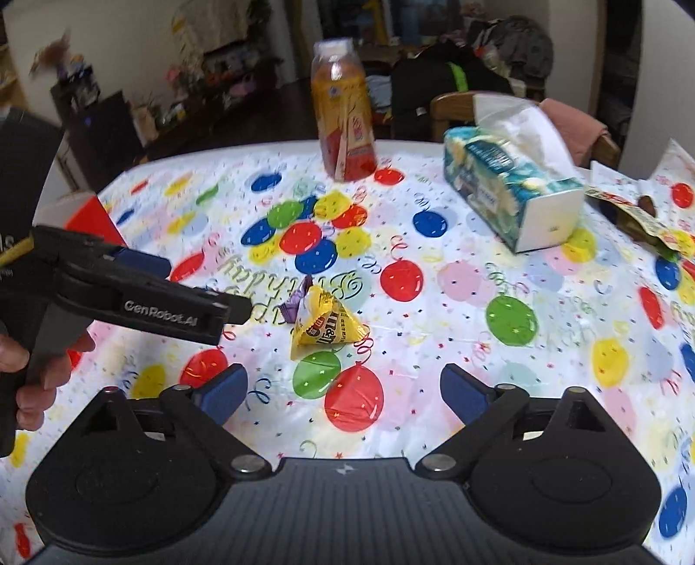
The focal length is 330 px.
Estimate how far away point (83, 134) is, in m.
1.50
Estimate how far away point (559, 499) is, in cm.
3.9
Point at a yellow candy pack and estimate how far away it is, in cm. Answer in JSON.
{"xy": [324, 322], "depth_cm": 22.2}
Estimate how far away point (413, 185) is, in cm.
37.7
